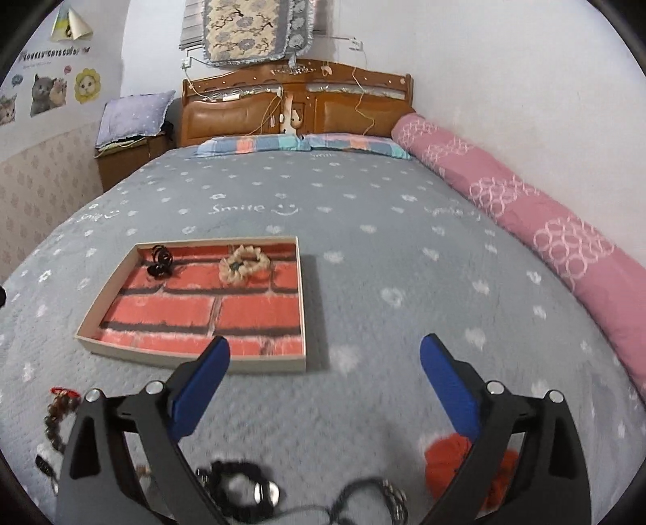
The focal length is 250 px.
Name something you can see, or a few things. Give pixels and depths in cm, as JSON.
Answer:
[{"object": "orange scrunchie", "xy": [448, 456], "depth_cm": 14.9}]

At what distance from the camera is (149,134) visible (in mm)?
1253

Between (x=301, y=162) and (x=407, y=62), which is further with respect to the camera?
(x=407, y=62)

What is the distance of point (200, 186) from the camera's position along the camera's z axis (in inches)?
30.48

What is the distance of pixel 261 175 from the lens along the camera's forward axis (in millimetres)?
885

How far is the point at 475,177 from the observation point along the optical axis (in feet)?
2.609

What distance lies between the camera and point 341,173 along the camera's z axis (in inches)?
37.63

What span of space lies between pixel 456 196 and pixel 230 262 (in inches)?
33.37

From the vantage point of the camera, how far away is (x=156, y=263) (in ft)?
1.167

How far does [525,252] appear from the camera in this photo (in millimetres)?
513

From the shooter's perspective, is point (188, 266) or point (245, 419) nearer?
point (245, 419)

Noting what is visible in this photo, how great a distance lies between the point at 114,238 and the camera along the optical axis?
466mm

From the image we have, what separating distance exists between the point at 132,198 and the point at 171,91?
1.363 m

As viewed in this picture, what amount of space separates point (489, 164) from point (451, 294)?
823mm

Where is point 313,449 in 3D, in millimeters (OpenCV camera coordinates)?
(-10, 175, 189)

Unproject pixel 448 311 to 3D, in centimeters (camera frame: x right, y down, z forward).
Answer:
(19.0, 7.1, 34.2)

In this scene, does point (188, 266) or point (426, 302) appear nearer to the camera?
point (426, 302)

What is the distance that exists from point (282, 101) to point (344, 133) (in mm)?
520
